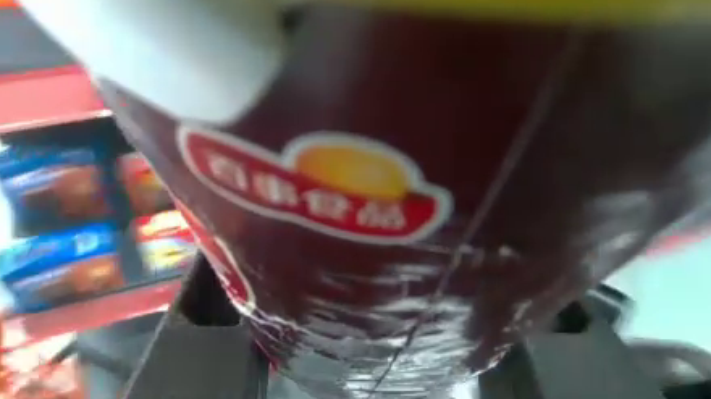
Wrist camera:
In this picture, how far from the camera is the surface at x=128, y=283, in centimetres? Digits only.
55.6
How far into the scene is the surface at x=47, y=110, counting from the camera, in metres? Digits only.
0.321
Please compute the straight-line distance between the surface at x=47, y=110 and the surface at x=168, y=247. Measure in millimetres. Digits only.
282
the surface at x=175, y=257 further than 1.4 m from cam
no
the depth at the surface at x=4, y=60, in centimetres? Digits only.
32.8
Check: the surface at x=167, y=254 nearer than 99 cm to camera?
yes
